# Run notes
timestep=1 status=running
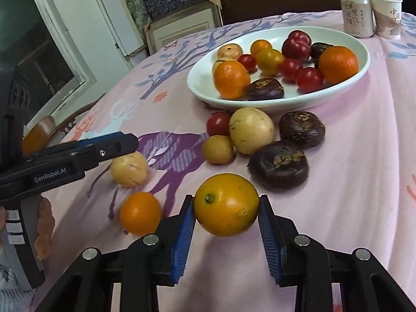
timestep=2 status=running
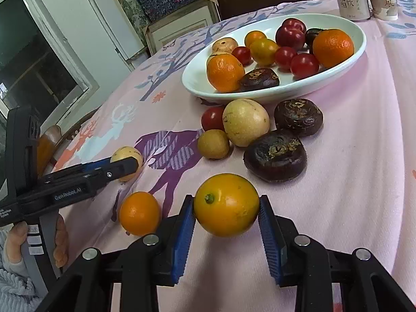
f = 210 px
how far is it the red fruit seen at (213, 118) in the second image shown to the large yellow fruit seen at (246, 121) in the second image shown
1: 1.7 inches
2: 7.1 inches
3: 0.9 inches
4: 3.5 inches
1: 1.7 inches
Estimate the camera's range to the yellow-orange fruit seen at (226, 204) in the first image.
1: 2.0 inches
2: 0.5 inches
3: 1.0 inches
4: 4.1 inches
4: 4.1 inches
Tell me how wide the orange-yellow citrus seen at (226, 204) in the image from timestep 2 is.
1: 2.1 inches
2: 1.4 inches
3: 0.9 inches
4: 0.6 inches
2: 1.4 inches
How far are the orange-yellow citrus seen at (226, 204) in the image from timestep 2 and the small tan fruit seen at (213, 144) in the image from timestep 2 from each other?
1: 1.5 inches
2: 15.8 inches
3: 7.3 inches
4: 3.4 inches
4: 3.4 inches
